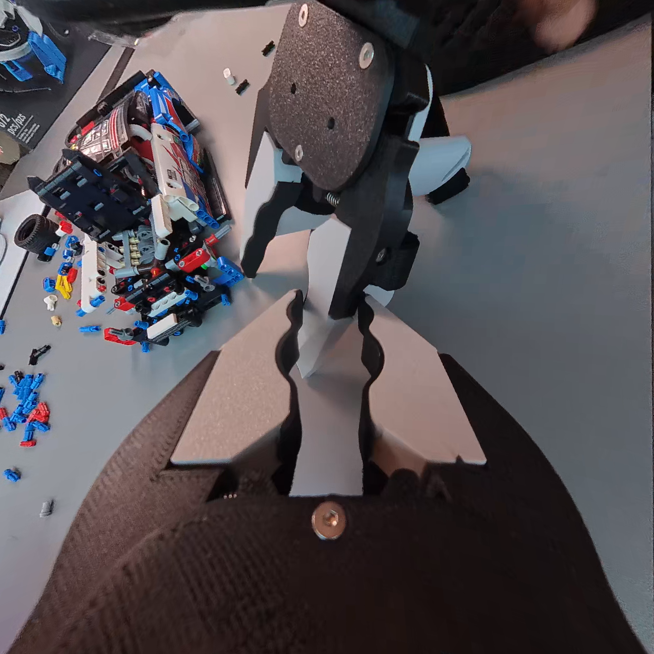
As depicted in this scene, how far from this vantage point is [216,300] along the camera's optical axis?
22.5 centimetres

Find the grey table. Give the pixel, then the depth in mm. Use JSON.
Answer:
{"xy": [545, 277], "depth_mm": 152}

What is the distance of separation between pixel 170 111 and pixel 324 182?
24.8 cm

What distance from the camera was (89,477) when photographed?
0.22 meters

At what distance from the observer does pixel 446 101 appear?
20.7 cm

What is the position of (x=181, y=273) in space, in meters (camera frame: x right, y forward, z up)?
(-0.113, 0.224, 0.042)

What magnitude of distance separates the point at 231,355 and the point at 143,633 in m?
0.06

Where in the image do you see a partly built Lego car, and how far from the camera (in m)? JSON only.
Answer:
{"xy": [148, 203], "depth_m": 0.216}

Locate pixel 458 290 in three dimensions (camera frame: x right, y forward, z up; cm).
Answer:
(7.7, 16.6, 2.2)

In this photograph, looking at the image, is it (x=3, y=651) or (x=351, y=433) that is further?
(x=3, y=651)

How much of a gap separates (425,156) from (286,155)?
6.4 cm

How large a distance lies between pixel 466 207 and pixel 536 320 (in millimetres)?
81

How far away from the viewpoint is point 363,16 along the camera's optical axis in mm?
82

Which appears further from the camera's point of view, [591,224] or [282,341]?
[591,224]

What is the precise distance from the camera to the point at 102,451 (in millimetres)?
226

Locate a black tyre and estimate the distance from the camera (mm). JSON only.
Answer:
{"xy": [35, 232], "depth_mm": 323}

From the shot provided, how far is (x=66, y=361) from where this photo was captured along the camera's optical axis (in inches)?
10.78

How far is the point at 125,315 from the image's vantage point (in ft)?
0.87

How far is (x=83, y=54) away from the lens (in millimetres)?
450

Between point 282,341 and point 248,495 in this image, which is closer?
point 248,495
